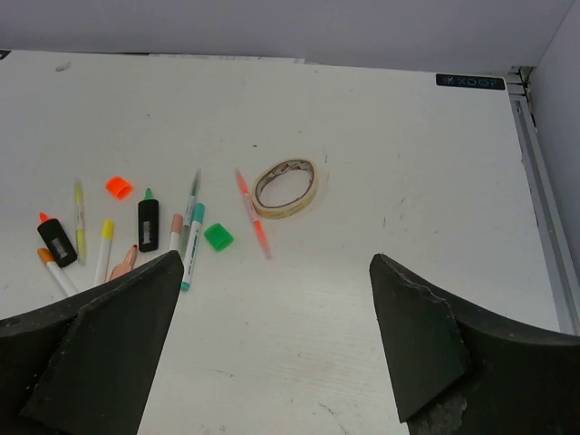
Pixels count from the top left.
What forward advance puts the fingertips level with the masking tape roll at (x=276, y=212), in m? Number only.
0.220
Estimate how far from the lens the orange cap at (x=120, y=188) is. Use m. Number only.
0.503
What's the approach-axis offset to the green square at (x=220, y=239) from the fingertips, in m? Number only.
0.182
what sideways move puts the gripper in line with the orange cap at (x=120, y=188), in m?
0.238 left
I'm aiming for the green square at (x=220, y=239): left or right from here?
left
